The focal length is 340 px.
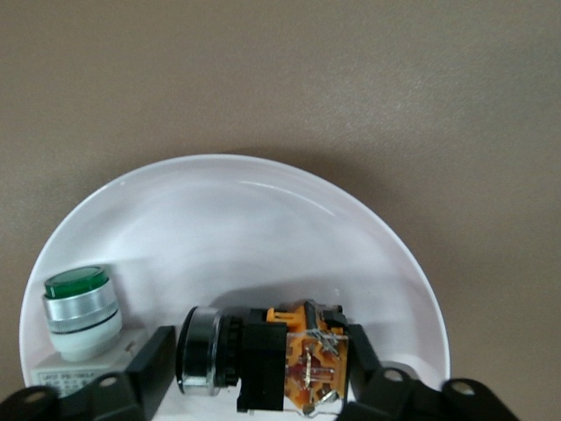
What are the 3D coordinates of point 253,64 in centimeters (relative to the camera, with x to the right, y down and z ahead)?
(-1.2, -6.2, 14.3)

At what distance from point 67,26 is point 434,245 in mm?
187

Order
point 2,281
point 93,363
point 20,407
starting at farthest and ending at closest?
point 2,281 → point 93,363 → point 20,407

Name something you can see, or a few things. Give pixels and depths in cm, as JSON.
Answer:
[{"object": "pink plate", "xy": [264, 228], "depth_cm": 15.0}]

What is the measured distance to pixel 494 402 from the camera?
0.094m

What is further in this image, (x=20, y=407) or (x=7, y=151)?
(x=7, y=151)

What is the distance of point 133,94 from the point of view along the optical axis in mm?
149

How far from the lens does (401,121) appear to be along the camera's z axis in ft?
0.468

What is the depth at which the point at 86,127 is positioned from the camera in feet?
0.500

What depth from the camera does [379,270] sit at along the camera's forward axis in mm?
146

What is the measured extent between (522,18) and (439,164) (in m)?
0.064

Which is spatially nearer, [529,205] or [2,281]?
[529,205]

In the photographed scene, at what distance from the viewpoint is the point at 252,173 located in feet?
0.463

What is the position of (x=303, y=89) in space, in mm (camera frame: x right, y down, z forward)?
(9, -52, 143)

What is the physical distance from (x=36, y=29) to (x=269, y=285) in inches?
6.00

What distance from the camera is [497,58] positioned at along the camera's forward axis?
0.136 m

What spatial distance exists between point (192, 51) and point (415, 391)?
15.2cm

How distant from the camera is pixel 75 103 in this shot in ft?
0.495
